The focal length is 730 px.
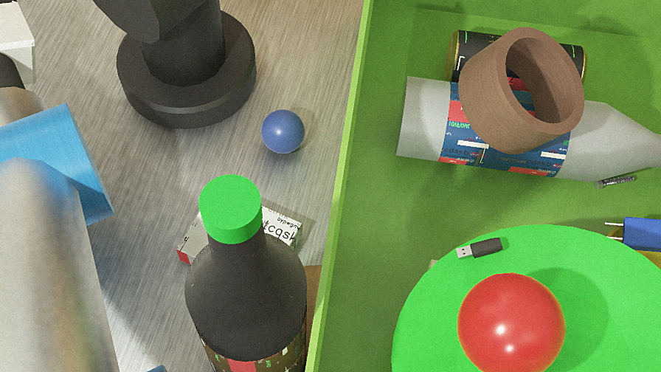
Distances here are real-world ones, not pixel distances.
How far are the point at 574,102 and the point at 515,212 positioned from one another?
130 millimetres

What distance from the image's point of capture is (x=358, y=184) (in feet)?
2.287

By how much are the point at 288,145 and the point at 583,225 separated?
28.9 cm

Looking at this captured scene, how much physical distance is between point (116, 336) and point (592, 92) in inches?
20.84

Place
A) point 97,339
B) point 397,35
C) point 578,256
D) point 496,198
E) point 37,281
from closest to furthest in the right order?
point 97,339
point 37,281
point 578,256
point 496,198
point 397,35

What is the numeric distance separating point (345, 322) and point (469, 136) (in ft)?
0.654

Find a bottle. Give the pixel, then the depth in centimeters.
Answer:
(246,286), 40.3 centimeters

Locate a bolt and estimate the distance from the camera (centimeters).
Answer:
[612,181], 70.1 centimeters

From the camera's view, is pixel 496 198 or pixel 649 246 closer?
pixel 649 246

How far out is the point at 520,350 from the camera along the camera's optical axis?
0.464 m

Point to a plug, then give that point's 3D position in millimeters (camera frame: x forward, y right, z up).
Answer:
(479, 249), at (569, 117, -50)

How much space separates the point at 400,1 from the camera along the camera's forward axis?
80.1 centimetres

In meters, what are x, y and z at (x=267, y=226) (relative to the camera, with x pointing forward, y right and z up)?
(0.646, -0.056, -0.036)

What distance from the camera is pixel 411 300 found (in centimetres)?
56.6

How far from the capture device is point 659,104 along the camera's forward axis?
0.755 metres

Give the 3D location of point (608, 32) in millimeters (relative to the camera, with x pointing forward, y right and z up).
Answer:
(797, 305, 169)

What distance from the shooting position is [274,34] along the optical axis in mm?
788

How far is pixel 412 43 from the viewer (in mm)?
782

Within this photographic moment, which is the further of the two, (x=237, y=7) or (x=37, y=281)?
(x=237, y=7)

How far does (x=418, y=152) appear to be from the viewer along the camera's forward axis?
0.672 m
